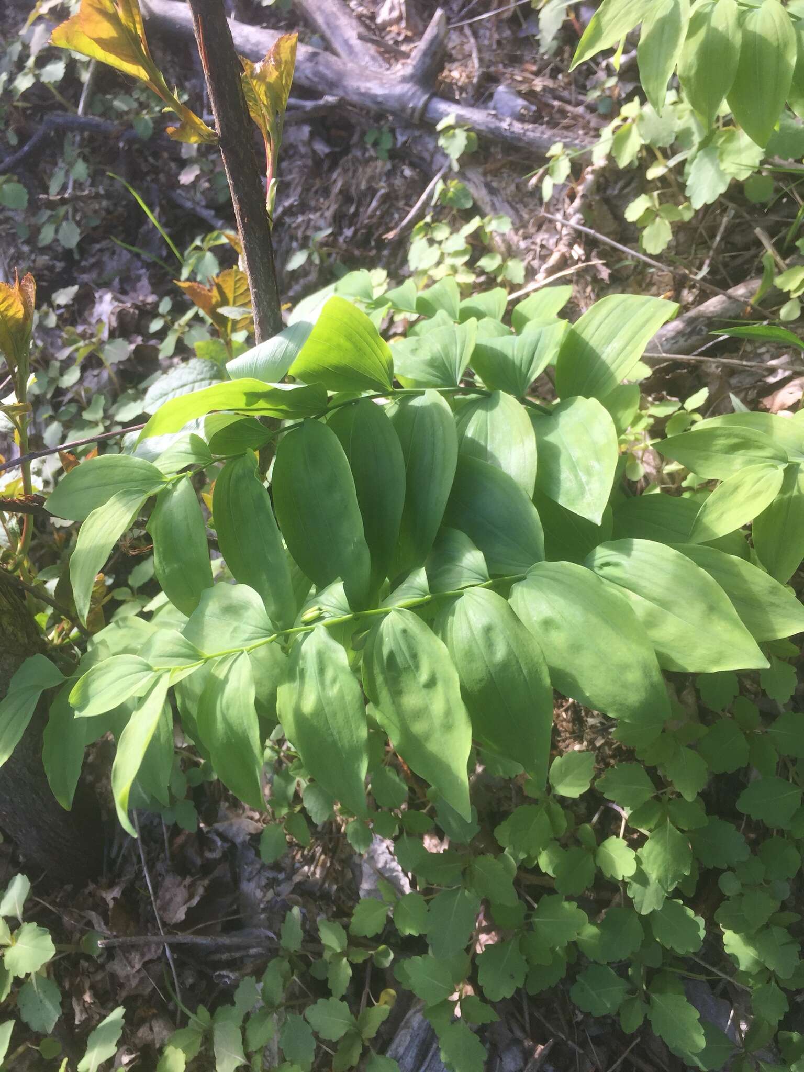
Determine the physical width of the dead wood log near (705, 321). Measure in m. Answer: 0.029 meters or so.
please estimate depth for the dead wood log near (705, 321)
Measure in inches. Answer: Roughly 25.5 inches.
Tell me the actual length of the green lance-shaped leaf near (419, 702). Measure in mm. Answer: Maybe 93 millimeters.
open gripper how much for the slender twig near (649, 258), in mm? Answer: I'd estimate 4 millimeters.
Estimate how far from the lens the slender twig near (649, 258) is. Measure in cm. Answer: About 69.4 centimeters from the camera.
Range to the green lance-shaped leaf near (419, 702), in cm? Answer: It's about 32.4 centimeters away.
